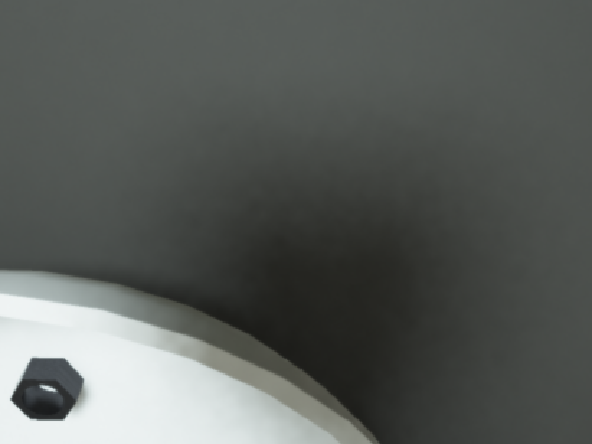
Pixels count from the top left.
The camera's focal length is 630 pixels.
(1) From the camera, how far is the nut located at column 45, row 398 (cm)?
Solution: 10.8 centimetres
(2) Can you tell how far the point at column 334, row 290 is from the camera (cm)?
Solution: 10.5 centimetres
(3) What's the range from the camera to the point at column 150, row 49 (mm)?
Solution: 81 millimetres
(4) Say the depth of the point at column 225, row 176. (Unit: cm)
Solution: 9.2 centimetres
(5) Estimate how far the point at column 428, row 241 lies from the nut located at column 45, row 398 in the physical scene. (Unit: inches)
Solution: 2.7 inches
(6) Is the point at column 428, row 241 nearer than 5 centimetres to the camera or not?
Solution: No
